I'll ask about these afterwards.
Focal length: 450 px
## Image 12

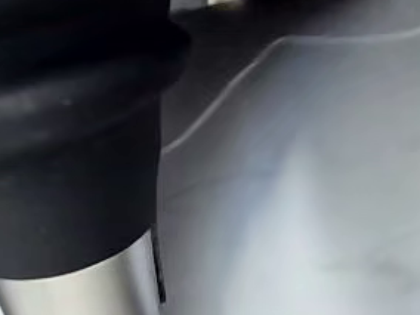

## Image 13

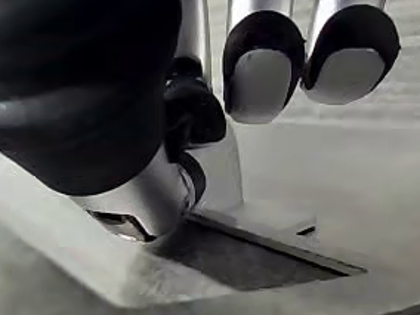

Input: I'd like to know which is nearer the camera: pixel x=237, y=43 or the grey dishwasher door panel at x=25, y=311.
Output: grey dishwasher door panel at x=25, y=311
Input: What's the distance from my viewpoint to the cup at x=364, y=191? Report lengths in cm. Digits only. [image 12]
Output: 7.8
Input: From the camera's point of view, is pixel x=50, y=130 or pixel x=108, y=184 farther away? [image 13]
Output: pixel x=108, y=184
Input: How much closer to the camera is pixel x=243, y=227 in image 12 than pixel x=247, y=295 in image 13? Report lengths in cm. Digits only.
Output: 2.5
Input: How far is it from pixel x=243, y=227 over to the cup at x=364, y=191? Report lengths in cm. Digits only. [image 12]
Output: 2.2
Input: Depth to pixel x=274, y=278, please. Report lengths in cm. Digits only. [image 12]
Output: 7.9
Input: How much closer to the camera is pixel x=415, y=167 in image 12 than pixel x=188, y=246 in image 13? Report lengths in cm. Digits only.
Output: 5.5
